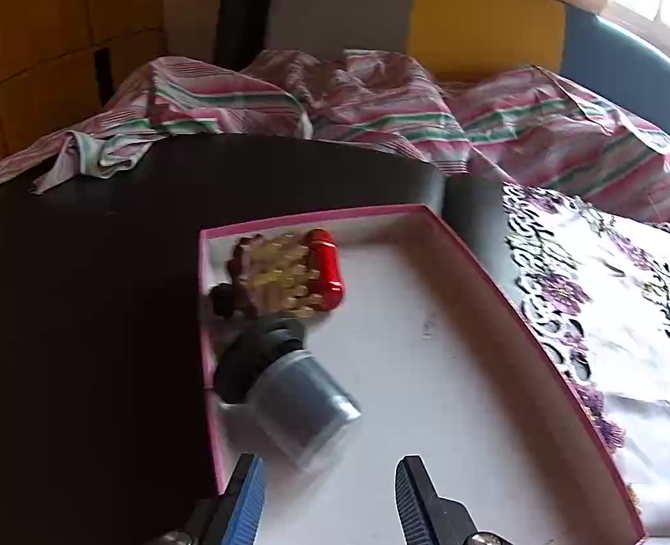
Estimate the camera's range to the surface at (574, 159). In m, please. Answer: The depth is 0.612 m.
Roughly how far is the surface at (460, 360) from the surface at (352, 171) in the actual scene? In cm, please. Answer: Looks like 29.6 cm.
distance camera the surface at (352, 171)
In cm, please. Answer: I'd say 47.2 cm.
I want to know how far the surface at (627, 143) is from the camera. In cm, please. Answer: I'd say 55.2 cm.
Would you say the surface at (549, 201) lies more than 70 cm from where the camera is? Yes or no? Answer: no
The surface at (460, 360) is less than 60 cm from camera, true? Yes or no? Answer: yes
